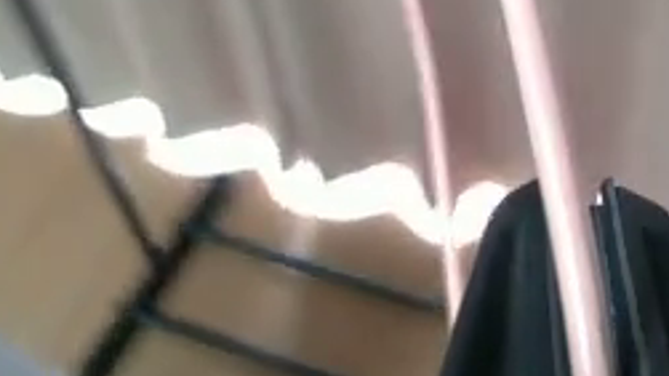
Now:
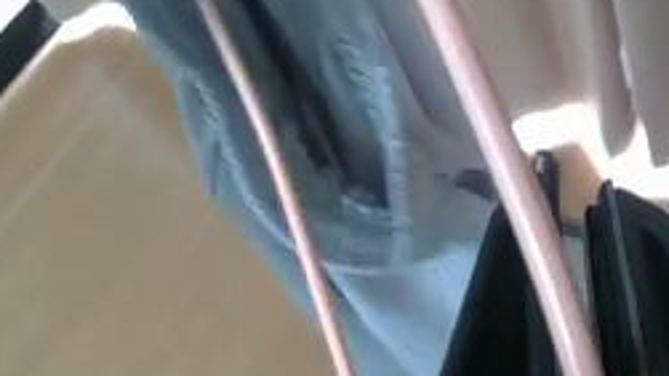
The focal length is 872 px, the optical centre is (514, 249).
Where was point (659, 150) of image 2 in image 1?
[328, 174]
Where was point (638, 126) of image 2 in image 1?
[307, 151]
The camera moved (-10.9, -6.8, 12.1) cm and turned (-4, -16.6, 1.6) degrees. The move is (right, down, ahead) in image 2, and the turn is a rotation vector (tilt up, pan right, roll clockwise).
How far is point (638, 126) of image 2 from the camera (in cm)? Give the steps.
Match in image 1: (307, 151)
Lens distortion: small
Corrected for the turn = (307, 151) rotated by (4, 16.6, -1.6) degrees = (559, 94)
Disparity in x = 559 - 638 = -79 px
Pixels from centre = 559 - 514 = 45 px
Depth = (focal length × move right - pixels from centre × move ahead) / disparity = (872 × (-10.9) - 45 × 12.1) / (-79) = (-9504.8 - 544.5) / (-79) = -10049.3 / (-79) = 127.2 cm
